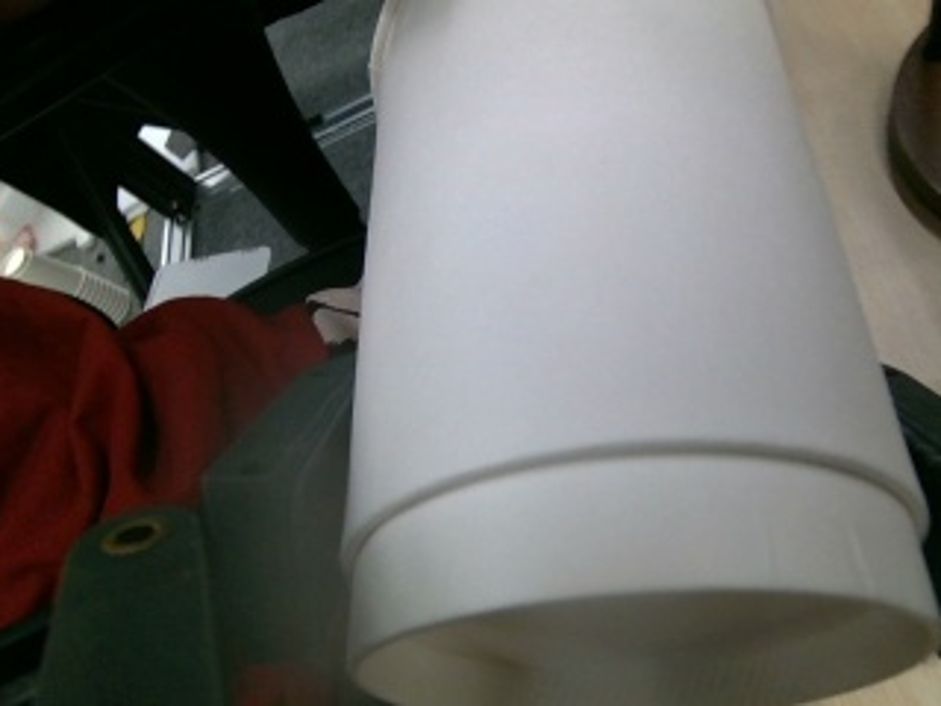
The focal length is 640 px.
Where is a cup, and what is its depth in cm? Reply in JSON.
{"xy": [610, 295], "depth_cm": 5.8}
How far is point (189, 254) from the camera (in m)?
1.34
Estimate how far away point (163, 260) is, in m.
1.34
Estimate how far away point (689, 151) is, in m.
0.07
